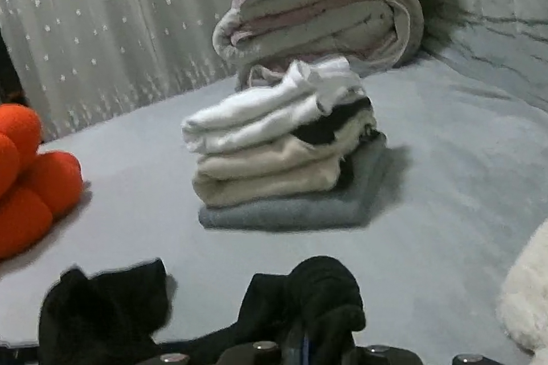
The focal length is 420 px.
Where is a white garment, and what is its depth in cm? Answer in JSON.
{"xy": [305, 110], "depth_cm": 37.4}
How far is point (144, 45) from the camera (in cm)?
213.1
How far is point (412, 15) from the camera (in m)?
0.874
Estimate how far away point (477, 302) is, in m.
0.276
